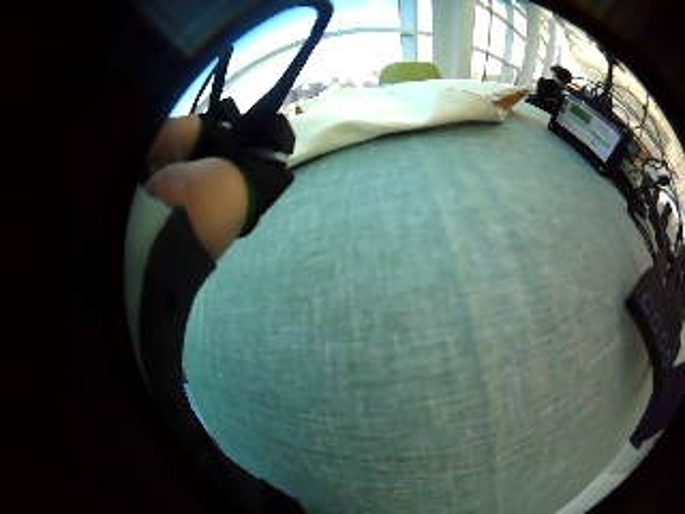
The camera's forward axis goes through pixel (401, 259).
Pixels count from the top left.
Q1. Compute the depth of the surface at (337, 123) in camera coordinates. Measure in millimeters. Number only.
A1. 116

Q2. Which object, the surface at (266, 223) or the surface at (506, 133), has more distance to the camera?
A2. surface at (506, 133)

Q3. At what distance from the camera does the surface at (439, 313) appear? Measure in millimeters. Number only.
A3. 66

